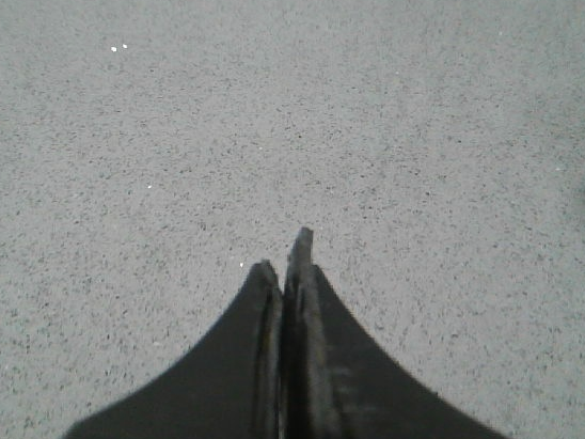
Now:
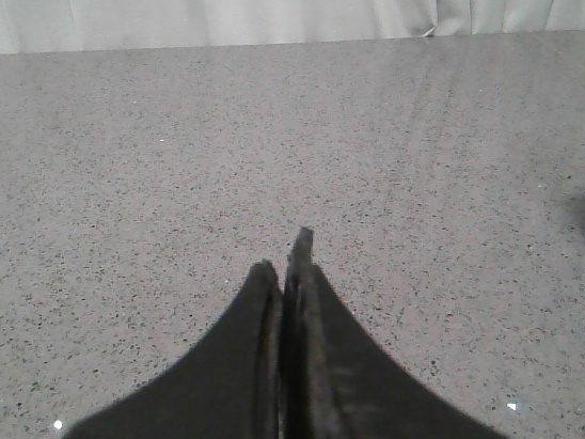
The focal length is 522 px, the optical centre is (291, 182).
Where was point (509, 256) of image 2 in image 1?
[520, 262]
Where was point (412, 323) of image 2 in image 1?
[416, 347]
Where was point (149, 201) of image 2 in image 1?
[137, 188]
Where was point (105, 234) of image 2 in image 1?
[90, 232]
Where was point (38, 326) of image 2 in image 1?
[28, 351]
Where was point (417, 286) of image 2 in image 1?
[422, 300]
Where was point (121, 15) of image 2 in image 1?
out of view
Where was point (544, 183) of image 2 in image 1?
[563, 164]
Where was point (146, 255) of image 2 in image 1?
[136, 260]
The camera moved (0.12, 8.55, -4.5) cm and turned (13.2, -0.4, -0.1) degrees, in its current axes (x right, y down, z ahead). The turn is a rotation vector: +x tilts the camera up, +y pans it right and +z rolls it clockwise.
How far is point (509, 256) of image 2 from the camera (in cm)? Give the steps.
Match in image 1: (520, 262)
Lens distortion: small
Corrected for the turn = (520, 262) rotated by (-13.2, 0.4, 0.1) degrees = (539, 393)
Parallax in y = 393 - 256 = 137 px
Pixels from centre = 393 - 182 = 211 px
Depth = (focal length * move down - pixels from centre * move ahead) / parallax = (522 * 8.55 - 211 * (-4.5)) / 137 = (4463.1 - (-949.5)) / 137 = 5412.6 / 137 = 39.5 cm
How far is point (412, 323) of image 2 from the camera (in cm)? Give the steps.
Match in image 1: (416, 347)
Lens distortion: small
Corrected for the turn = (416, 347) rotated by (-13.2, 0.4, 0.1) degrees = (433, 493)
Parallax in y = 493 - 323 = 170 px
Pixels from centre = 493 - 182 = 311 px
Depth = (focal length * move down - pixels from centre * move ahead) / parallax = (522 * 8.55 - 311 * (-4.5)) / 170 = (4463.1 - (-1399.5)) / 170 = 5862.6 / 170 = 34.5 cm
